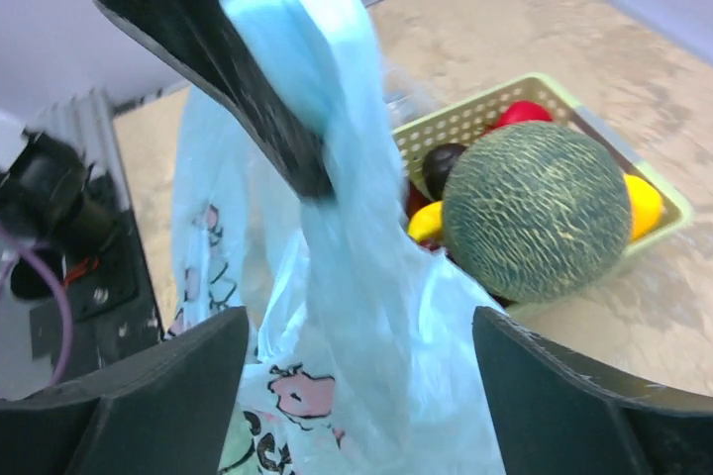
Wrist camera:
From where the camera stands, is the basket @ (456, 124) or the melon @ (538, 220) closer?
the melon

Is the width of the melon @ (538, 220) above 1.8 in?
yes

